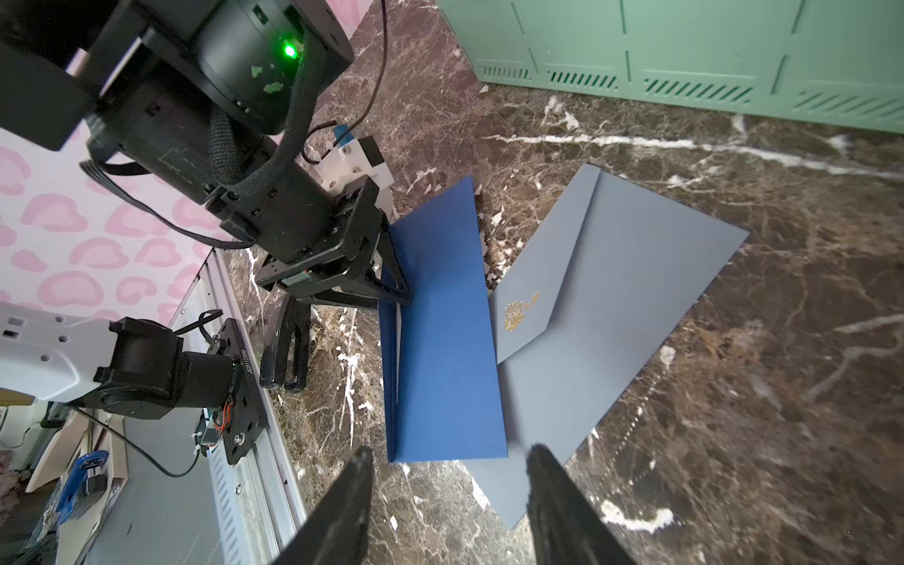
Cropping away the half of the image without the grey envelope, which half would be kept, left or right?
right
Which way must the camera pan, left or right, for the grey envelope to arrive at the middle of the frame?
right
